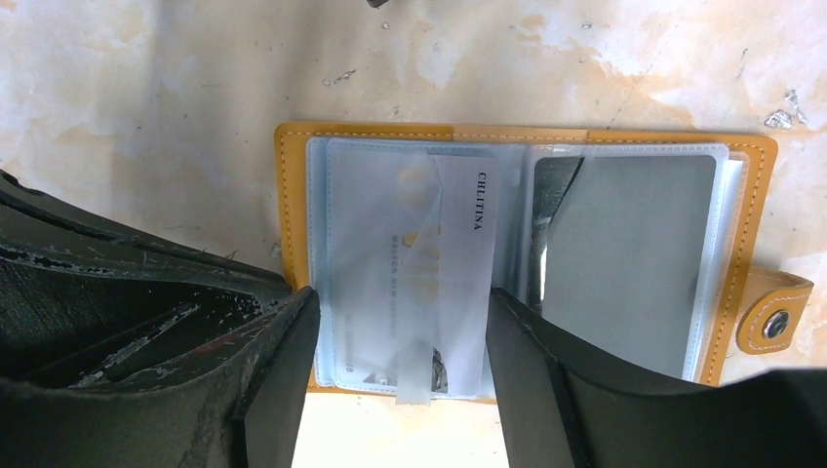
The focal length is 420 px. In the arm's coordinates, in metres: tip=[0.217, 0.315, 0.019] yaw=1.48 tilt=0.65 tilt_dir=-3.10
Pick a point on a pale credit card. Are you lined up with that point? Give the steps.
Pale credit card: pixel (390, 244)
Going straight down, the gripper lands at: (402, 294)
Gap right in the image ≈ -0.004 m
Gap up in the image ≈ 0.020 m
Image right, in the arm's axes = (cos(yaw), sin(yaw)) = (cos(1.48), sin(1.48)) = (0.091, 0.996)
Image up, in the arm's axes = (-sin(yaw), cos(yaw)) = (-0.996, 0.091)
Move = gap right × image right + gap up × image up = -0.004 × (0.091, 0.996) + 0.020 × (-0.996, 0.091) = (-0.020, -0.002) m
Target = tip + move = (0.217, 0.315) + (-0.020, -0.002) = (0.197, 0.313) m
Distance to move = √((-0.020)² + (-0.002)²) = 0.02010 m
Lined up (within 0.02 m)? 0.02010 ≥ 0.02, so no
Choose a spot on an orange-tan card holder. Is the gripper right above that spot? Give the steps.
Orange-tan card holder: pixel (293, 195)
Going straight down, the gripper lands at: (402, 294)
Gap right in the image ≈ -0.039 m
Gap up in the image ≈ 0.035 m
Image right, in the arm's axes = (cos(yaw), sin(yaw)) = (cos(1.48), sin(1.48)) = (0.091, 0.996)
Image up, in the arm's axes = (-sin(yaw), cos(yaw)) = (-0.996, 0.091)
Move = gap right × image right + gap up × image up = -0.039 × (0.091, 0.996) + 0.035 × (-0.996, 0.091) = (-0.038, -0.036) m
Target = tip + move = (0.217, 0.315) + (-0.038, -0.036) = (0.179, 0.279) m
Distance to move = √((-0.038)² + (-0.036)²) = 0.052 m
Lined up (within 0.02 m)? 0.052 ≥ 0.02, so no
